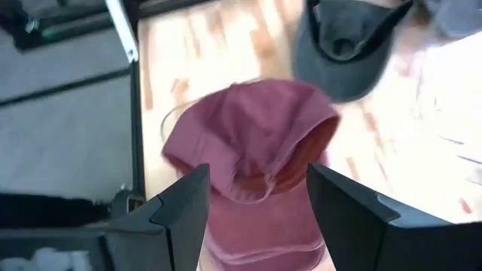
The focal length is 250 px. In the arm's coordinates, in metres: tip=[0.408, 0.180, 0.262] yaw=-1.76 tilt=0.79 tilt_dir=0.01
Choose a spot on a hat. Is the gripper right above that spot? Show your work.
Hat: at (256, 143)
Going straight down, the gripper lands at: (282, 218)
Gap right in the image ~ -0.024 m
Gap up in the image ~ 0.083 m
Image right, in the arm's axes = (cos(yaw), sin(yaw)) = (cos(-1.76), sin(-1.76)) = (-0.188, -0.982)
Image up, in the arm's axes = (-sin(yaw), cos(yaw)) = (0.982, -0.188)
Move = gap right * image right + gap up * image up = -0.024 * (-0.188, -0.982) + 0.083 * (0.982, -0.188) = (0.086, 0.008) m
New position = tip + move = (0.408, 0.180) + (0.086, 0.008) = (0.494, 0.188) m
Distance to move = sqrt(0.086**2 + 0.008**2) = 0.086 m
Lined up (within 0.02 m)? 0.086 >= 0.02, so no
